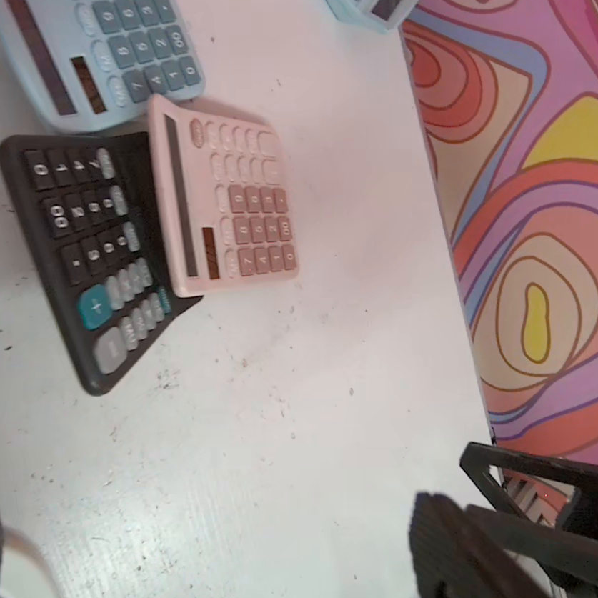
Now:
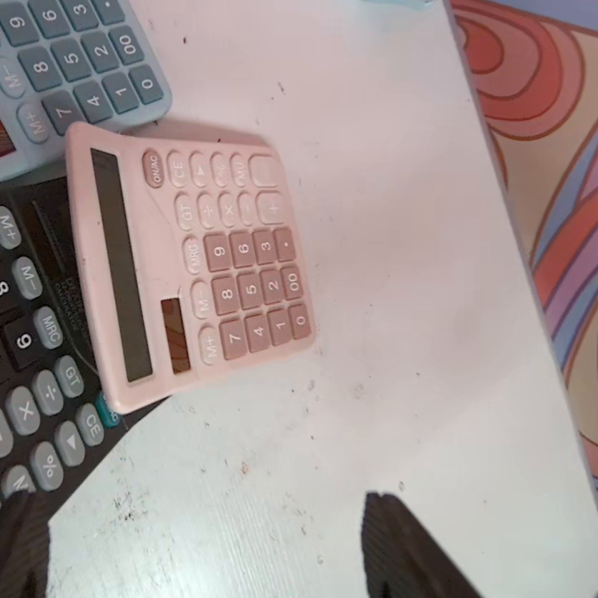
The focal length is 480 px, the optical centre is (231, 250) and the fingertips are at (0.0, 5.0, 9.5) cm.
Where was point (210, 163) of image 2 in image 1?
[233, 134]
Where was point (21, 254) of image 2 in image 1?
[115, 183]
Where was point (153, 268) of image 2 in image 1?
[198, 204]
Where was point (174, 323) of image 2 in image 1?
[210, 245]
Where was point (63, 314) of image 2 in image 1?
[139, 229]
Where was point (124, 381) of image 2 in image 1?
[185, 275]
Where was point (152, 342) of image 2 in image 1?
[197, 255]
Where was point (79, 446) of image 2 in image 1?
[152, 318]
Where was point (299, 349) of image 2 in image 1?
[287, 278]
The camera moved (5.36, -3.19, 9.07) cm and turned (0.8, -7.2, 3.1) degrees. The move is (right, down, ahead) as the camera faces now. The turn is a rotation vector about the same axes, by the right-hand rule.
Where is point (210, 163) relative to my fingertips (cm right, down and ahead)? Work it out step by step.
Same point in image 1: (233, 134)
Lens distortion: small
Without the rotation = (233, 134) rotated by (-0.8, 7.2, -3.1) degrees = (287, 139)
Disparity in x = 287 − 210 = 77 px
Pixels from centre = 287 − 231 = 56 px
Depth = (focal length × move right − pixels from centre × move ahead) ÷ disparity = (480 × 5.36 − 56 × 9.07) ÷ 77 = (2572.8 − 507.92) ÷ 77 = 2064.88 ÷ 77 = 26.8 cm
Right of the camera ≈ -1.2 cm
Down from the camera ≈ -4.6 cm
Offset = (right, down, depth) − fingertips = (-1.2, -4.6, 26.8) − (0.0, 5.0, 9.5) = (-1.2, -9.6, 17.3) cm
Would the fingertips close on that exact spot? no
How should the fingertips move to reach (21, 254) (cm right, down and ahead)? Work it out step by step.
Same point in image 1: (115, 183)
Lens distortion: small
Without the rotation = (115, 183) rotated by (-0.8, 7.2, -3.1) degrees = (174, 196)
Disparity in x = 174 − 21 = 153 px
Pixels from centre = 174 − 231 = -57 px
Depth = (focal length × move right − pixels from centre × move ahead) ÷ disparity = (480 × 5.36 − (-57) × 9.07) ÷ 153 = (2572.8 − (-516.99)) ÷ 153 = 3089.79 ÷ 153 = 20.2 cm
Right of the camera = (x − centre x) × depth ÷ focal length = (21 − 231) × 20.2 ÷ 480 = -8.8 cm
Down from the camera = (y − centre y) × depth ÷ focal length = (254 − 250) × 20.2 ÷ 480 = 0.2 cm
Offset = (right, down, depth) − fingertips = (-8.8, 0.2, 20.2) − (0.0, 5.0, 9.5) = (-8.8, -4.8, 10.7) cm
Would the fingertips close on that exact spot? no
